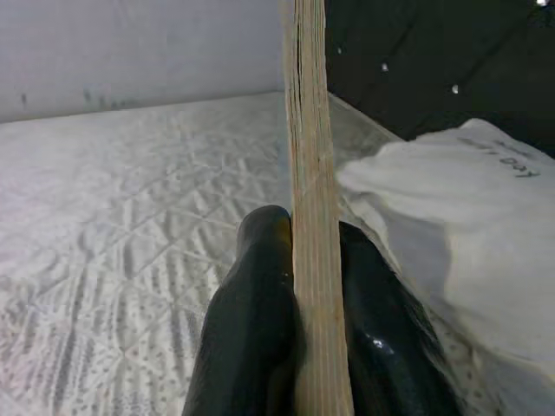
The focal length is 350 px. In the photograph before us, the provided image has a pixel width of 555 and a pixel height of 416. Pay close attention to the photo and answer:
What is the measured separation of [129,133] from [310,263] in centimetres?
110.2

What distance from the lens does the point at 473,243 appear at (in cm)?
43.3

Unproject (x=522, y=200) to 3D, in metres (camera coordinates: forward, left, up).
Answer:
(0.446, -0.309, 0.010)

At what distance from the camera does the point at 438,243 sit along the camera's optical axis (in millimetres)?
467

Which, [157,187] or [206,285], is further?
[157,187]

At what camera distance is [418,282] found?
0.505 metres

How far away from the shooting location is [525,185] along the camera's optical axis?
463 millimetres

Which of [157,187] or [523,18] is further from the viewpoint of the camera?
[157,187]

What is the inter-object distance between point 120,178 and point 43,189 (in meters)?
0.167

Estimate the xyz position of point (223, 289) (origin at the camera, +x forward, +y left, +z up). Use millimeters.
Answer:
(68, 11, -16)

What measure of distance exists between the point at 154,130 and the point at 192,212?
0.475m

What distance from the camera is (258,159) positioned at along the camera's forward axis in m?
0.899

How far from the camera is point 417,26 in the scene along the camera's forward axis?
0.837m

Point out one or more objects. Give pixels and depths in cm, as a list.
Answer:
- thin book [316,217]: 7.1 cm

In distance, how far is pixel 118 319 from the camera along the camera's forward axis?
0.503 meters

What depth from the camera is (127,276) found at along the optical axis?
0.571m

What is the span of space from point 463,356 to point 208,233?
0.450m

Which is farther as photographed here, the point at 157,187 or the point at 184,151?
the point at 184,151
